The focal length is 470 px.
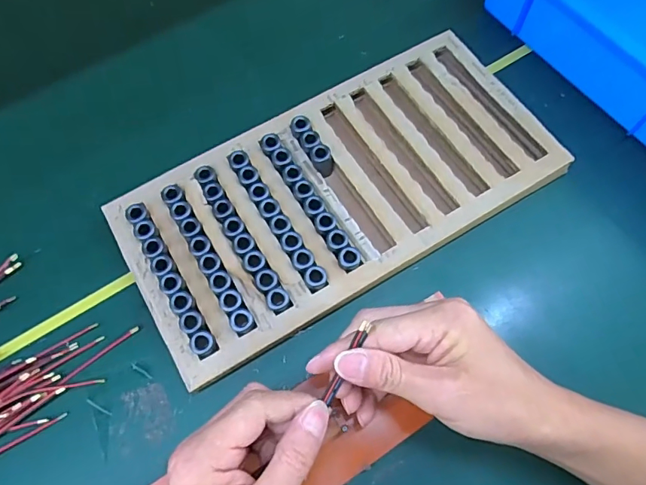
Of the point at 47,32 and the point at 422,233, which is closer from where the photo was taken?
the point at 422,233

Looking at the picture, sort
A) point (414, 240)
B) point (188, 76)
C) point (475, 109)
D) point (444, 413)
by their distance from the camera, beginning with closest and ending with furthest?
1. point (444, 413)
2. point (414, 240)
3. point (475, 109)
4. point (188, 76)

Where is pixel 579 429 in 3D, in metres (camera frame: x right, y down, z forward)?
(0.146, 0.106, 0.266)

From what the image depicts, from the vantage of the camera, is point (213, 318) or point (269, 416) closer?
point (269, 416)

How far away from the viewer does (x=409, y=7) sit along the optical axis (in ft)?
1.65

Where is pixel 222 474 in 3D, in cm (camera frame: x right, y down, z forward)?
(-5.4, 12.6, 25.4)

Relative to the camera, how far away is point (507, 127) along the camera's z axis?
16.14 inches

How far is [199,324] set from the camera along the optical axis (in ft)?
1.12

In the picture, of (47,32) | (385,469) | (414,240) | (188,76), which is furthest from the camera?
(47,32)

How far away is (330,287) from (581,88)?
0.30 m

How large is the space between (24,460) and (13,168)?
256 millimetres

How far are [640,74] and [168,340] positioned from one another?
422 millimetres

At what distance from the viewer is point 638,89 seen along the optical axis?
0.38m

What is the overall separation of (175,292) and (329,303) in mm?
115

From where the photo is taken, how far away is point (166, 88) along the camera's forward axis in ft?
1.52

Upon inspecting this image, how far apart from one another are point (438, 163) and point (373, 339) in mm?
184

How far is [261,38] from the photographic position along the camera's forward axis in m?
0.47

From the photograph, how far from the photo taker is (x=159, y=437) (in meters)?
0.34

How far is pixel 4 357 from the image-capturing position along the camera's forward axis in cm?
36.4

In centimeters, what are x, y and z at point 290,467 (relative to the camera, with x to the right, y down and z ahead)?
(-1.8, 12.4, 25.8)

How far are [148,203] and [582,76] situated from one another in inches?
15.75

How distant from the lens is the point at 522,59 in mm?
458
